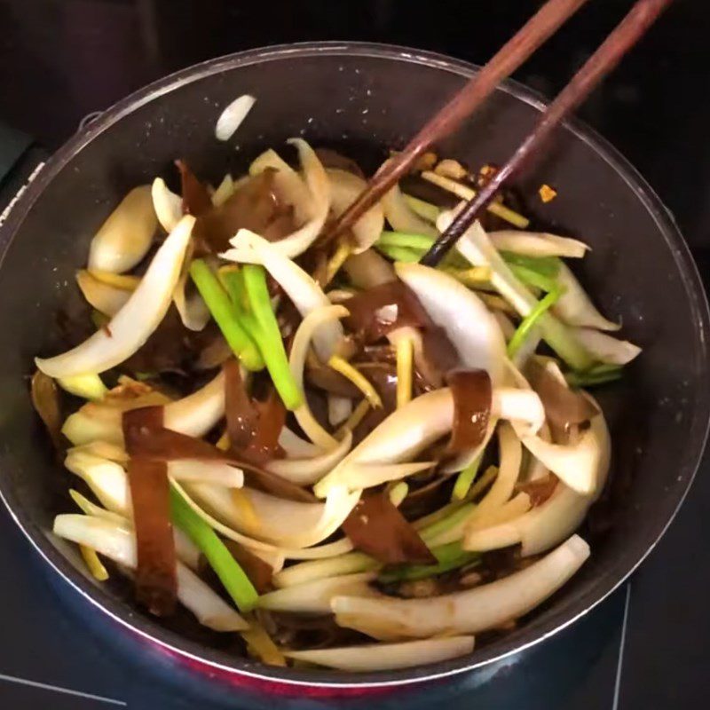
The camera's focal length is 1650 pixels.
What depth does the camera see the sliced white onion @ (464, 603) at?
Roughly 504 mm.
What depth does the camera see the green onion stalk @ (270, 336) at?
Roughly 537 mm.
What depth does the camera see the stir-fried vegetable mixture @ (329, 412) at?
Roughly 551 mm.
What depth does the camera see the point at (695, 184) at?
Roughly 592 mm.
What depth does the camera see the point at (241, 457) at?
Roughly 520 mm.
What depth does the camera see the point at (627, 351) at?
Roughly 555 mm.
